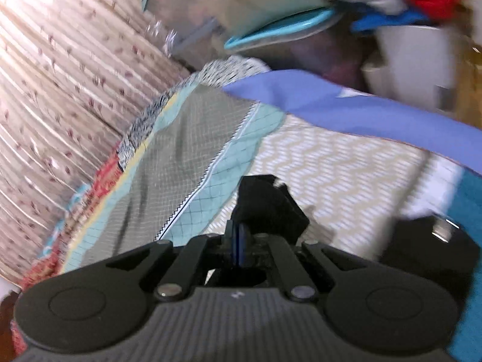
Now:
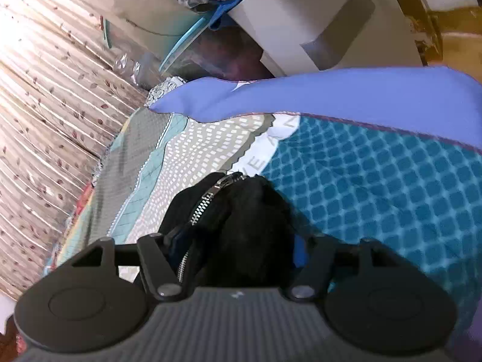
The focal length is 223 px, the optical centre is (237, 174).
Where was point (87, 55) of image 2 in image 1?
[116, 16]
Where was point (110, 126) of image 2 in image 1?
[132, 97]
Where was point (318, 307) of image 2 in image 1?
on the gripper
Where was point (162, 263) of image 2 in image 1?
on the gripper
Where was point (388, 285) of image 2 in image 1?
on the gripper
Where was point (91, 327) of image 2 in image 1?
on the gripper
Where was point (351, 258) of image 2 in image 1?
on the gripper
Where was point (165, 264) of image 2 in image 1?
on the gripper
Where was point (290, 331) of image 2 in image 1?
on the gripper
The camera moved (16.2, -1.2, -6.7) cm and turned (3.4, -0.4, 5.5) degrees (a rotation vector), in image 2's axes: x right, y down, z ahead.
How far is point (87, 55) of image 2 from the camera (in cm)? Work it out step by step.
Match in image 1: (116, 16)
Lens distortion: too large to triangulate
Depth ≈ 91.6 cm
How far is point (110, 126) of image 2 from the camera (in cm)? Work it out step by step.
Match in image 1: (132, 97)
Lens distortion: too large to triangulate
Depth ≈ 114.4 cm
